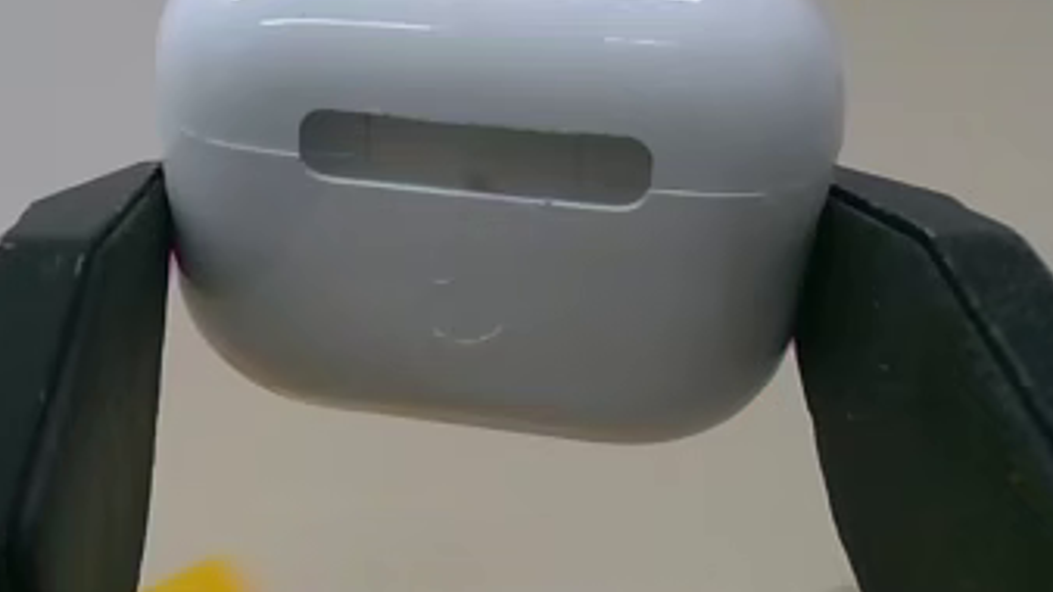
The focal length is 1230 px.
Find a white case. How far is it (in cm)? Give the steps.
Position in the image: (493, 169)
Edge pixels: (168, 151), (824, 194)
Size in pixels = √((824 - 168)² + (194 - 151)²) = 657 px
Actual size ≈ 4.7 cm
Depth = focal length · actual size / size in pixels = 1230 · 4.7 / 657 = 8.8 cm
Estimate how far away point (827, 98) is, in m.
0.08
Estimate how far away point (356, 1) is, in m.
0.09
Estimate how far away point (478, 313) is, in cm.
9.2
